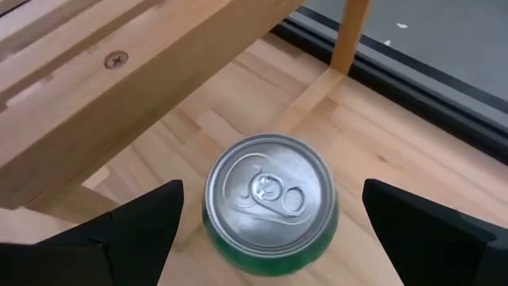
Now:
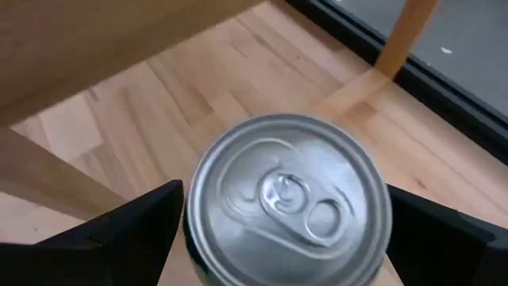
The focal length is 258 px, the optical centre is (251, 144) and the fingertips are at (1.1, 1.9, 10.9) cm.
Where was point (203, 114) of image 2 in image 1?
[192, 132]
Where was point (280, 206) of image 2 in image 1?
[266, 197]
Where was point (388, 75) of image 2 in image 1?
[343, 72]
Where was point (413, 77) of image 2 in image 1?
[363, 72]
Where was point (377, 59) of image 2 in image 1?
[331, 59]
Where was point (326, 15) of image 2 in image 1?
[288, 30]
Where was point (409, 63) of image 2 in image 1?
[358, 58]
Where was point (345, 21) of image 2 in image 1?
[303, 32]
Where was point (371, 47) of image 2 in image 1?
[325, 50]
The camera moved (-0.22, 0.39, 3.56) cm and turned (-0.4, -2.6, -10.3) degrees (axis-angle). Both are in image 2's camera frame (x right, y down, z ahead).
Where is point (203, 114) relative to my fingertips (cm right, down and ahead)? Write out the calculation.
Match in image 1: (192, 132)
Lens distortion: small
Without the rotation = (192, 132) rotated by (0.4, 2.6, 10.3) degrees = (207, 121)
Parallax in y = 121 - 114 = 7 px, too small to triangulate
Depth ≈ 23.5 cm
Right of the camera = (x - centre x) × depth / focal length = (203 - 251) × 23.5 / 258 = -4.4 cm
Down from the camera = (y - centre y) × depth / focal length = (114 - 144) × 23.5 / 258 = -2.7 cm
From the fingertips = (right, down, depth) - fingertips = (-4.4, -2.7, 23.5) - (1.1, 1.9, 10.9) = (-5.5, -4.6, 12.6) cm
Between the fingers? no
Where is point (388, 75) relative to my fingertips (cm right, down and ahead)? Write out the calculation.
Match in image 1: (343, 72)
Lens distortion: small
Without the rotation = (343, 72) rotated by (0.4, 2.6, 10.3) degrees = (368, 88)
Parallax in x = 368 - 388 = -20 px
Pixels from centre = 368 - 251 = 117 px
Depth = (focal length × move right - pixels from centre × move ahead) / parallax = (258 × (-0.22) - 117 × 3.56) / (-20) = (-56.76 - 416.52) / (-20) = -473.28 / (-20) = 23.7 cm
Right of the camera ≈ 12.8 cm
Down from the camera ≈ -6.4 cm
From the fingertips = (right, down, depth) - fingertips = (12.8, -6.4, 23.7) - (1.1, 1.9, 10.9) = (11.7, -8.3, 12.8) cm
Between the fingers? no
